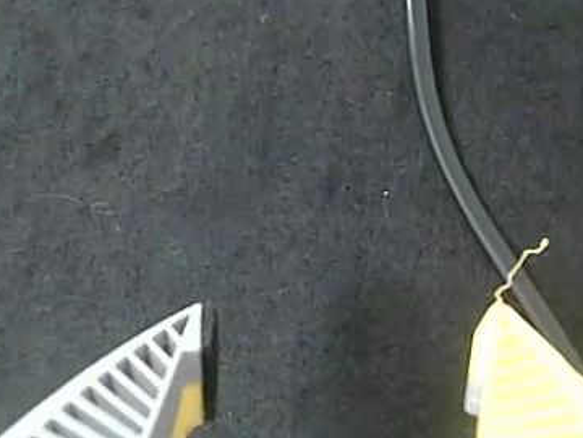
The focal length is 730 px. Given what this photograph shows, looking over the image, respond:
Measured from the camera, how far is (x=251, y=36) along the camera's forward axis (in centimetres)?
18.1

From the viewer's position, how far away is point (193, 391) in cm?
11.1

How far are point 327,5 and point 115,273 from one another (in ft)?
0.27

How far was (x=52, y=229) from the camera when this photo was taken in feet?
0.58

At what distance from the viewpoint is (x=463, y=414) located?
154mm

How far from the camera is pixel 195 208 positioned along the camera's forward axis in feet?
0.57

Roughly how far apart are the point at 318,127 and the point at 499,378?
0.257 ft

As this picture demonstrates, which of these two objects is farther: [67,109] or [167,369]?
[67,109]

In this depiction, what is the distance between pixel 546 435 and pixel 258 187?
0.09 m

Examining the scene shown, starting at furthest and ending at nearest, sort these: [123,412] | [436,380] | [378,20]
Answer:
[378,20]
[436,380]
[123,412]

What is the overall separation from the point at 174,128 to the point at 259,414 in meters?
0.07

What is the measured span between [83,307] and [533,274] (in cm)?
10.1

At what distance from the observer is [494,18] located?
17.3 centimetres

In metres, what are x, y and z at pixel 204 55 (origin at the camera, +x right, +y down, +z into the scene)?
(-0.022, -0.041, 0.182)

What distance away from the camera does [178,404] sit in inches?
4.13

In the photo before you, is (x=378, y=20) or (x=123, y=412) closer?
(x=123, y=412)

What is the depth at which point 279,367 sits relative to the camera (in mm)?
162

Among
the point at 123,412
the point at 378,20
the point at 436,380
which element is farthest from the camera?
the point at 378,20

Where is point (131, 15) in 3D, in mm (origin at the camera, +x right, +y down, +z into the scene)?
(-42, -53, 189)

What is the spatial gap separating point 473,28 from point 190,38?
6.9cm

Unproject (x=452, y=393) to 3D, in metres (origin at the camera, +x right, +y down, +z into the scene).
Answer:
(0.033, 0.036, 0.155)

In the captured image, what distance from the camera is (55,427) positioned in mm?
95

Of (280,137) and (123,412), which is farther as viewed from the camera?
(280,137)
